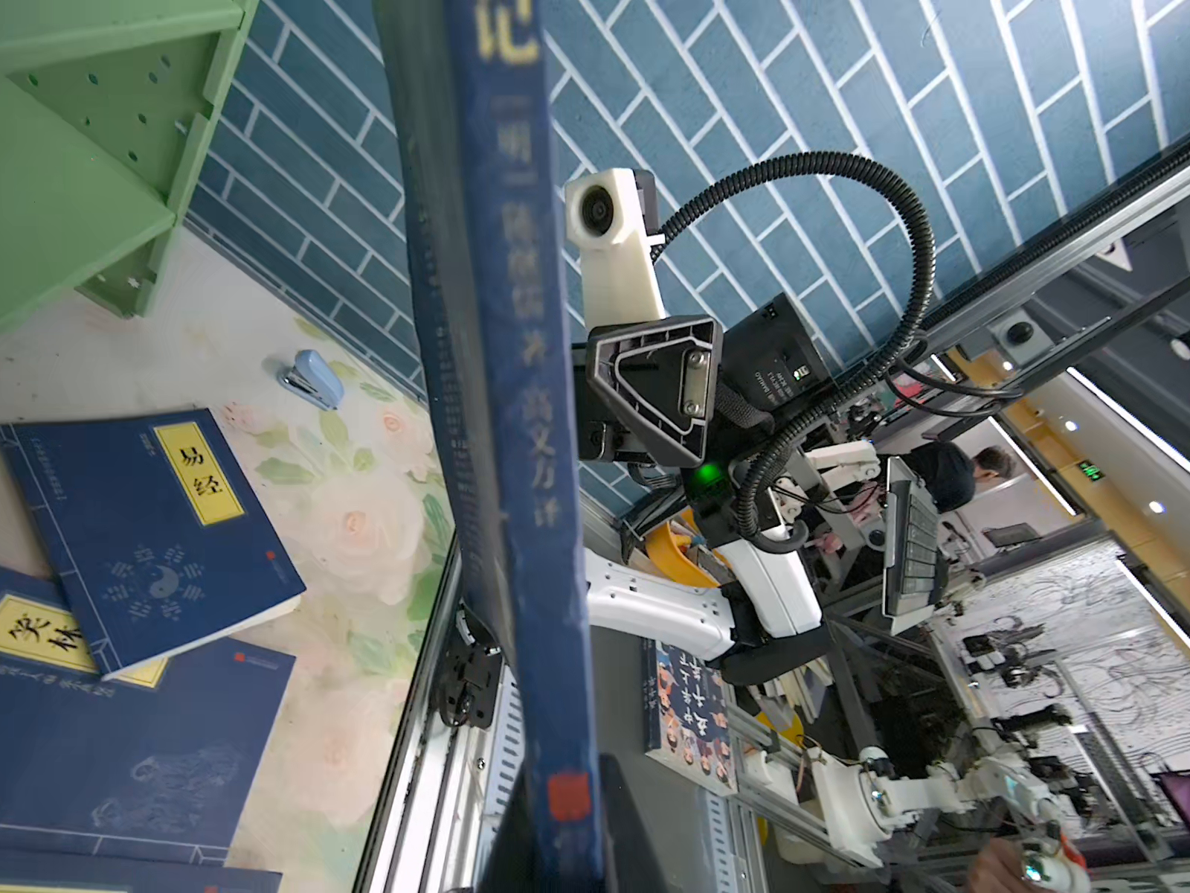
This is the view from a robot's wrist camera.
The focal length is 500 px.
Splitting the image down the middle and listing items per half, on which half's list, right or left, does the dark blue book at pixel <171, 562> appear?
left

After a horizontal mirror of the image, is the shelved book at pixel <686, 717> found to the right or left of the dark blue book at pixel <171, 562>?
left

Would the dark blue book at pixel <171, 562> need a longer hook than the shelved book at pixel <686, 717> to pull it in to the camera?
no

